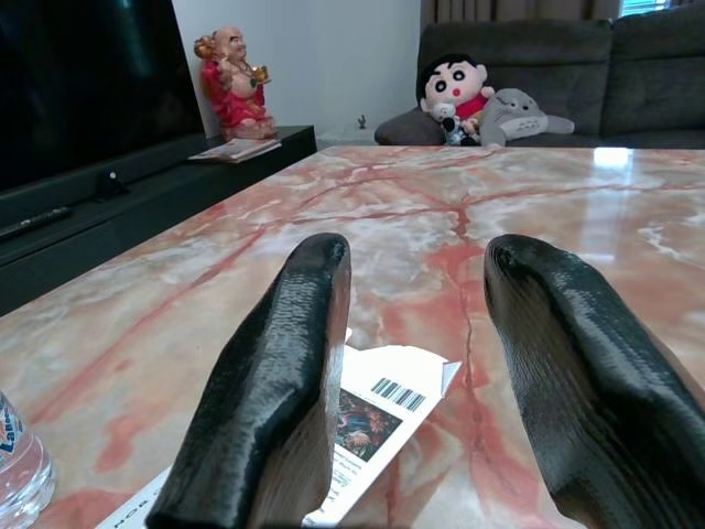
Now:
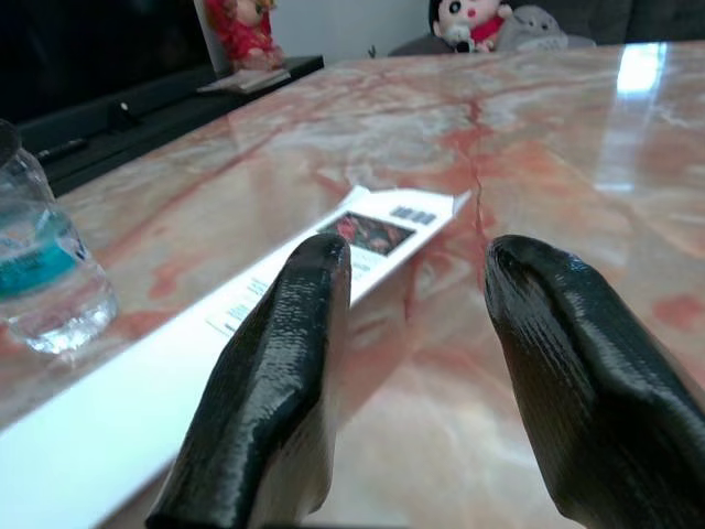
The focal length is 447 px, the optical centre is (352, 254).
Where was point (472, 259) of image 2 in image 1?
[463, 434]
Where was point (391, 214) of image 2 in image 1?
[375, 390]
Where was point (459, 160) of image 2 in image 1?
[448, 287]
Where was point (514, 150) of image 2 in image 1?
hidden
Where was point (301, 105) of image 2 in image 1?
[287, 200]
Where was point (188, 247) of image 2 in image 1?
[152, 393]
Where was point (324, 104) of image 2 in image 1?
[310, 200]
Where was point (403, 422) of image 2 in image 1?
out of view
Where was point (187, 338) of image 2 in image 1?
out of view
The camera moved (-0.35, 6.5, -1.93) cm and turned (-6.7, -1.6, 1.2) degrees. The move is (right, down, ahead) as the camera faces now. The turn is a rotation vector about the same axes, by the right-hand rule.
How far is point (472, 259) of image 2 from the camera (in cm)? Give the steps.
Same point in image 1: (463, 434)
Lens distortion: small
With the camera's turn undone = (463, 434) rotated by (6.7, 1.6, -1.2) degrees = (475, 374)
Shift in y = 374 − 259 = 115 px
Pixels from centre = 374 − 254 = 120 px
Depth = (focal length × move down − pixels from centre × move ahead) / shift = (447 × 6.5 − 120 × (-1.93)) / 115 = (2905.5 − (-231.6)) / 115 = 3137.1 / 115 = 27.3 cm
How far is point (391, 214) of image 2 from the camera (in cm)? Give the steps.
Same point in image 1: (375, 390)
Lens distortion: small
With the camera's turn undone = (375, 390) rotated by (6.7, 1.6, -1.2) degrees = (389, 334)
Shift in y = 334 − 214 = 120 px
Pixels from centre = 334 − 254 = 80 px
Depth = (focal length × move down − pixels from centre × move ahead) / shift = (447 × 6.5 − 80 × (-1.93)) / 120 = (2905.5 − (-154.4)) / 120 = 3059.9 / 120 = 25.5 cm
